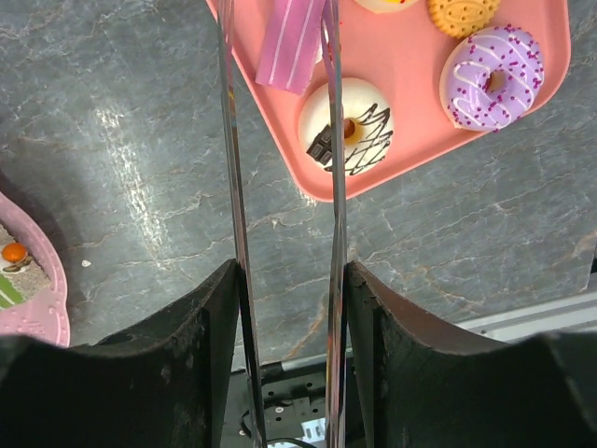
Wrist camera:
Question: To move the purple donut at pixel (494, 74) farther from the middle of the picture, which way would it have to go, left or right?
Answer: right

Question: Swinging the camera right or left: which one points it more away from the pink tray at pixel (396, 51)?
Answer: left

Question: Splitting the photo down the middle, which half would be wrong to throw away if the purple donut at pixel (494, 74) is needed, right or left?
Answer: right

